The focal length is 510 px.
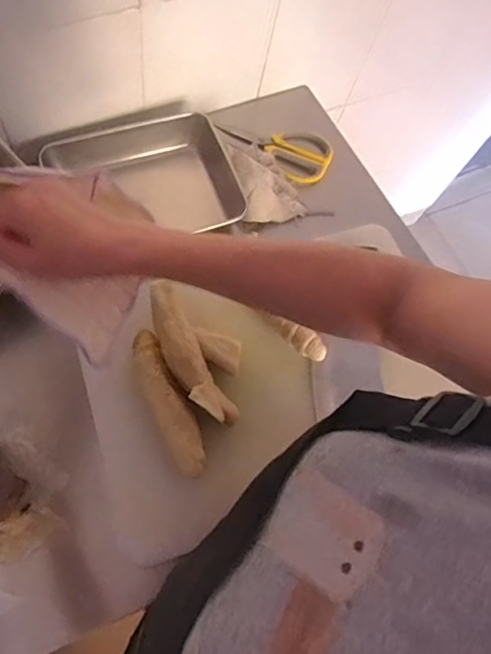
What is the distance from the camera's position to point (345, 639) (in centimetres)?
19.5

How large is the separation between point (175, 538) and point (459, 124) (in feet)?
4.04

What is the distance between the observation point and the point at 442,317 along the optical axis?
0.36m

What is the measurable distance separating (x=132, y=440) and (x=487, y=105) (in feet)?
3.89

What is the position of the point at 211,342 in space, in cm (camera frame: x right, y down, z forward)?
(-4.3, 1.5, 60.0)

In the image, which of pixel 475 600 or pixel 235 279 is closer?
pixel 475 600

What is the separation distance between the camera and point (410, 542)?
20.7cm

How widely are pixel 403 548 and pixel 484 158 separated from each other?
1.89 m

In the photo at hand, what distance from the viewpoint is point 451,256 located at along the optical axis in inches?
68.97

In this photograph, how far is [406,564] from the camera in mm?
202

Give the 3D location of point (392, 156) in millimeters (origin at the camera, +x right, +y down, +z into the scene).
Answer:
(394, -479, 1447)

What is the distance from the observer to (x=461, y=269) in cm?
178.7

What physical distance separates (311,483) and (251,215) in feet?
1.72

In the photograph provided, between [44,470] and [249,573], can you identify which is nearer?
[249,573]

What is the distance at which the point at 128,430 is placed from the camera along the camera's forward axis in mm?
580

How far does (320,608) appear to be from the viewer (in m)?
0.21

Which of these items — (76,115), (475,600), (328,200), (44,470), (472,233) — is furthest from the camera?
(472,233)

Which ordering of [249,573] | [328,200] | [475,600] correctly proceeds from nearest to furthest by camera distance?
[475,600]
[249,573]
[328,200]

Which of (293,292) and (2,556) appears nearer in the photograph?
(293,292)

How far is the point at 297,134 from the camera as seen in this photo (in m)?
0.80

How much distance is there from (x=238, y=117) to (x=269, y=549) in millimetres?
701

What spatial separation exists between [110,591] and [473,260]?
1508mm

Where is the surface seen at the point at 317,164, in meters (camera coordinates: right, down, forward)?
(0.105, -0.252, 0.785)
